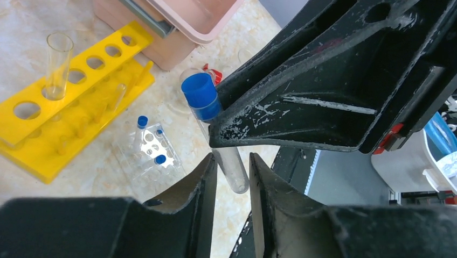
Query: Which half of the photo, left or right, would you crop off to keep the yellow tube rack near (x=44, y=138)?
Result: Right
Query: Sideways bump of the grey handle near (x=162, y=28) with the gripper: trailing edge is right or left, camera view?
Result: Right
